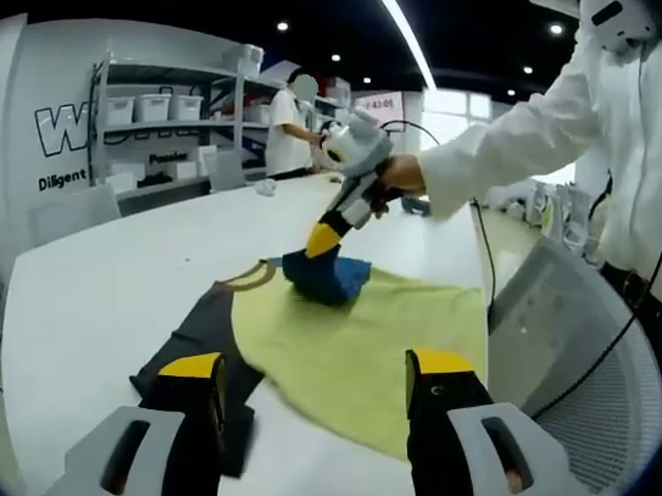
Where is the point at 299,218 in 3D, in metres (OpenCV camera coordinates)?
(-0.103, -0.095, 0.835)

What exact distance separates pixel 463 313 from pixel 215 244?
56.9 cm

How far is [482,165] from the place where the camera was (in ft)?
0.966

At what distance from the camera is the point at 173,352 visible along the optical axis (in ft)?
0.866

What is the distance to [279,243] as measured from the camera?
2.077ft

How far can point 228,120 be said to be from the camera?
2.393m

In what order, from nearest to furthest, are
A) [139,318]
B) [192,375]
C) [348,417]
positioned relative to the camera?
1. [192,375]
2. [348,417]
3. [139,318]

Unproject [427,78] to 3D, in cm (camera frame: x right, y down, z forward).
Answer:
(191.1, -323.0, 395.2)

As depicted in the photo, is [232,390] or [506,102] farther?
[506,102]

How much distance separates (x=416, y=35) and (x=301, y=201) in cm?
313.0

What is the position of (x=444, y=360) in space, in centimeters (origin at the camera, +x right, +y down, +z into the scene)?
(4.8, 4.8, 9.5)

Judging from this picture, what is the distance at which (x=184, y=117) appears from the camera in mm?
1857

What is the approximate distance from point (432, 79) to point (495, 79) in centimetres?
131.2

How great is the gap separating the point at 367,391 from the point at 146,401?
24.0 centimetres

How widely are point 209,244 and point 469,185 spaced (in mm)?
581

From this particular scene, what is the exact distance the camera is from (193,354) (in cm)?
26.9

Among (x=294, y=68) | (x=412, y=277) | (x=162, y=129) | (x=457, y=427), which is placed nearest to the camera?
(x=457, y=427)

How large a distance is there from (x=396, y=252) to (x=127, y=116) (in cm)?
218.9

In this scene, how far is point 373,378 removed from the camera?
266mm

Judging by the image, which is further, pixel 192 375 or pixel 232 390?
pixel 232 390

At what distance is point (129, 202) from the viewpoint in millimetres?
1911

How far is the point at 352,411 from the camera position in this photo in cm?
22.2

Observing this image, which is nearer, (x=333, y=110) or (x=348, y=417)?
(x=348, y=417)
